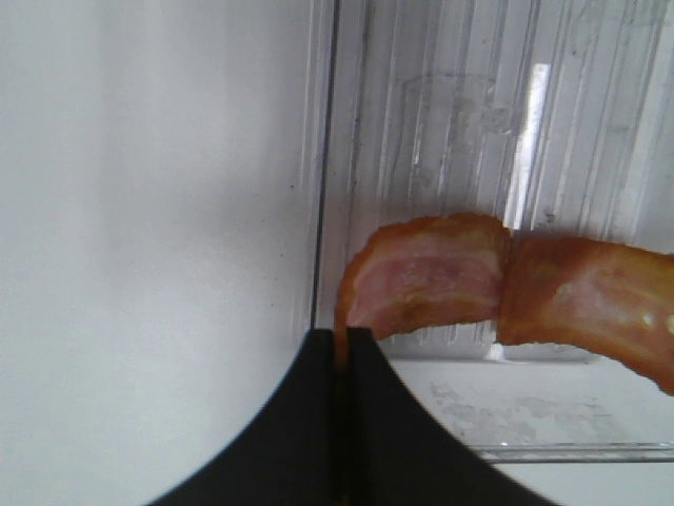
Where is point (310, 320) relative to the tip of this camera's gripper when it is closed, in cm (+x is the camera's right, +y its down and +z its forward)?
(-0.9, 0.2, 7.4)

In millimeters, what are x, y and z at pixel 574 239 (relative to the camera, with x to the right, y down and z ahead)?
(88, 4, 193)

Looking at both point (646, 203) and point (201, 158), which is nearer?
point (201, 158)

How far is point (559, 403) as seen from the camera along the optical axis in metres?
0.190

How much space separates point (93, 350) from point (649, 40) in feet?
0.731

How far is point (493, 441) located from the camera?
16.7cm

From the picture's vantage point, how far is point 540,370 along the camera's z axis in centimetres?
21.0

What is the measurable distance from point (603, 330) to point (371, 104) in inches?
4.80

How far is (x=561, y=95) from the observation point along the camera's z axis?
183mm

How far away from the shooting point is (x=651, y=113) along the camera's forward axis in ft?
0.616

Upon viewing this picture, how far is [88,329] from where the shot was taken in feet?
0.606

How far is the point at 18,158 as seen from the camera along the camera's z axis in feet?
0.547

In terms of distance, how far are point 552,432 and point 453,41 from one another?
13.3 cm

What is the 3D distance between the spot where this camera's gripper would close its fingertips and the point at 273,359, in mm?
81

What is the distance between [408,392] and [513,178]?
0.122 meters

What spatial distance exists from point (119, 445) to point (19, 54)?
0.461ft

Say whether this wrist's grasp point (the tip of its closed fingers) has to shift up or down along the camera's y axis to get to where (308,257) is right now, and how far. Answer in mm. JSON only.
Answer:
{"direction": "up", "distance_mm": 22}

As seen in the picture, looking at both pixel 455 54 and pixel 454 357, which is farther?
pixel 454 357

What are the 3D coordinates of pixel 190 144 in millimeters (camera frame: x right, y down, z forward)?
(-48, -28, 172)

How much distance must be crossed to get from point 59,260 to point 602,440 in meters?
0.190

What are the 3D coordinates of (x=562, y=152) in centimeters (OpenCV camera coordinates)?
(8.2, -2.8, 18.8)

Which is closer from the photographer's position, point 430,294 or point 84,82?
point 84,82

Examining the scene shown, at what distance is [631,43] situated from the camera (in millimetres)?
180

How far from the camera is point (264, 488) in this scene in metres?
0.062

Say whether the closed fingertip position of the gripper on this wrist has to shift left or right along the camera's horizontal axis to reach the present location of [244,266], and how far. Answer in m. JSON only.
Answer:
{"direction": "left", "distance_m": 0.032}
